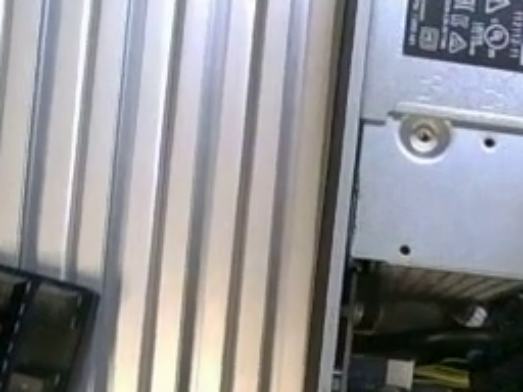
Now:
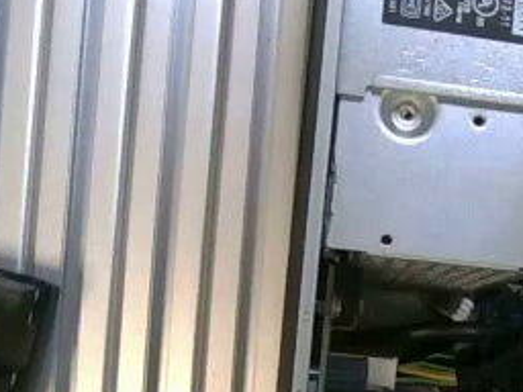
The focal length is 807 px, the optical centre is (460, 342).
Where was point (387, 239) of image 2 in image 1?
[405, 250]
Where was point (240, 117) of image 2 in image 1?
[268, 136]
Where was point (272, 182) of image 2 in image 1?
[298, 197]
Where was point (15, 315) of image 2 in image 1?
[59, 319]
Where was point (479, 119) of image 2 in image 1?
[489, 141]
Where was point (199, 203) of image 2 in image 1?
[230, 216]
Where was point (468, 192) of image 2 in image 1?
[480, 208]
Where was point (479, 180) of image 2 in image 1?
[489, 197]
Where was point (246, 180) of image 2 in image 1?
[274, 195]
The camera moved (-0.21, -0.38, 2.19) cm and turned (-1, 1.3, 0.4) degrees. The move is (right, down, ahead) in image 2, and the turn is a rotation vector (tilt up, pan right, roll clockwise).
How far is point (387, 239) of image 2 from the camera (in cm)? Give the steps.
Match in image 1: (405, 250)
Lens distortion: small
With the camera's turn undone = (405, 250) rotated by (1, -1.3, -0.4) degrees = (386, 236)
Parallax in y = 236 - 239 = -3 px, too small to triangulate
Depth by eye ≈ 22.2 cm
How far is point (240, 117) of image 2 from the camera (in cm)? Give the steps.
Match in image 1: (268, 136)
Lens distortion: small
With the camera's turn undone = (268, 136) rotated by (1, -1.3, -0.4) degrees = (246, 121)
Parallax in x = 246 - 240 = 6 px, too small to triangulate
Depth by eye ≈ 37.9 cm
